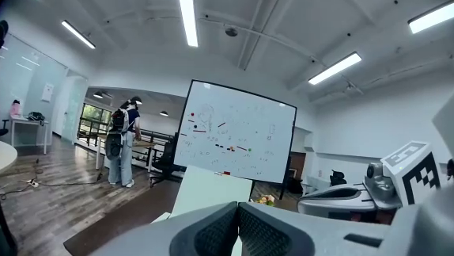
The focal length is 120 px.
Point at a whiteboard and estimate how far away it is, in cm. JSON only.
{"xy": [233, 142], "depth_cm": 114.8}
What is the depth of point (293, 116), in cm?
124.1
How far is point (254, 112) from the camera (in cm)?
118.0
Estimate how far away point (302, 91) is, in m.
3.47
